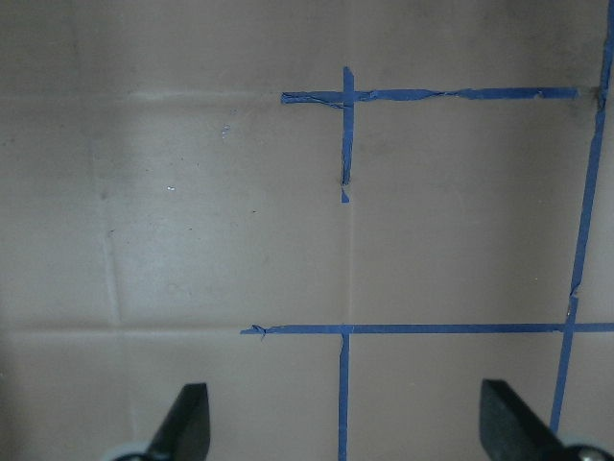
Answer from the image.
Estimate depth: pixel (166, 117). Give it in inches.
Maybe 16.8 inches.

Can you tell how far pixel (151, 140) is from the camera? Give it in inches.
Its depth is about 17.0 inches.

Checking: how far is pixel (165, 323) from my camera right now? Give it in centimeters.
Close to 48.3 centimeters.

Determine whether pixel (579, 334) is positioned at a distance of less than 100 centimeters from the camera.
yes

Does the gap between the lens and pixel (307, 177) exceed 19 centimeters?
yes

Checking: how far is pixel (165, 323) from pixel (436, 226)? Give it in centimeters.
Close to 30.4 centimeters.

